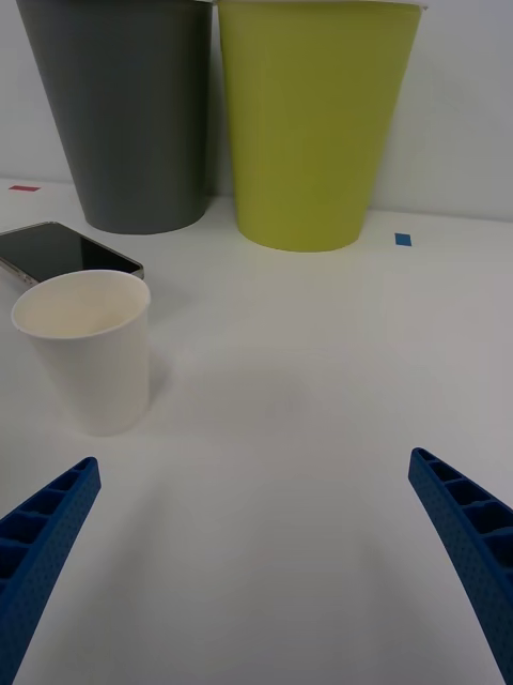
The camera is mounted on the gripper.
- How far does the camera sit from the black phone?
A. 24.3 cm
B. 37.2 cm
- B
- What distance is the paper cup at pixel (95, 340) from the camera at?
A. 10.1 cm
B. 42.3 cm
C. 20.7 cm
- C
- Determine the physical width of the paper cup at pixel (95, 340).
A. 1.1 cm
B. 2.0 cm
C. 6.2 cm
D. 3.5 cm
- C
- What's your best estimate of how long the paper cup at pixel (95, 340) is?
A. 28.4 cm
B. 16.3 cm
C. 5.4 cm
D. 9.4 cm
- D
